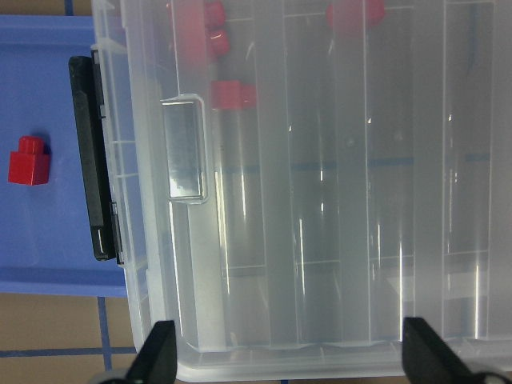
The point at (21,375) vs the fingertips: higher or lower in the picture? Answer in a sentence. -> The point at (21,375) is lower in the picture.
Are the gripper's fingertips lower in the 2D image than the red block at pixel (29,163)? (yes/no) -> Yes.
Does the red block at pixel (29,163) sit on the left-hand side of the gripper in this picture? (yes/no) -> yes
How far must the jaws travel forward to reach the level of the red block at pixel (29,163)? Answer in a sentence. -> I'd say 11.1 inches.
